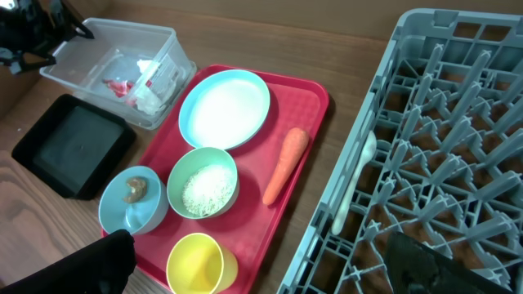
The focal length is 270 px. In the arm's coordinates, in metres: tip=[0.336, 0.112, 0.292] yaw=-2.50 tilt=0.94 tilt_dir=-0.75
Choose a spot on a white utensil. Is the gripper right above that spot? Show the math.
White utensil: at (369, 147)
Spot straight below the gripper: (312, 275)
Gap right in the image ≈ 0.095 m
Gap up in the image ≈ 0.161 m
Image right, in the arm's axes = (cos(yaw), sin(yaw)) = (cos(-2.50), sin(-2.50)) = (-0.801, -0.598)
Image up, in the arm's axes = (-sin(yaw), cos(yaw)) = (0.598, -0.801)
Move = gap right * image right + gap up * image up = 0.095 * (-0.801, -0.598) + 0.161 * (0.598, -0.801) = (0.020, -0.186) m
New position = tip + move = (0.336, 0.112) + (0.020, -0.186) = (0.356, -0.074) m
Distance to move = sqrt(0.020^2 + (-0.186)^2) = 0.187 m
Lined up (within 0.02 m)? 0.187 >= 0.02, so no
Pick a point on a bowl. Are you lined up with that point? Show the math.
Bowl: at (139, 216)
Spot straight below the gripper: (312, 275)
Gap right in the image ≈ -0.288 m
Gap up in the image ≈ 0.094 m
Image right, in the arm's axes = (cos(yaw), sin(yaw)) = (cos(-2.50), sin(-2.50)) = (-0.801, -0.598)
Image up, in the arm's axes = (-sin(yaw), cos(yaw)) = (0.598, -0.801)
Move = gap right * image right + gap up * image up = -0.288 * (-0.801, -0.598) + 0.094 * (0.598, -0.801) = (0.287, 0.097) m
New position = tip + move = (0.336, 0.112) + (0.287, 0.097) = (0.623, 0.209) m
Distance to move = sqrt(0.287^2 + 0.097^2) = 0.303 m
Lined up (within 0.02 m)? 0.303 >= 0.02, so no
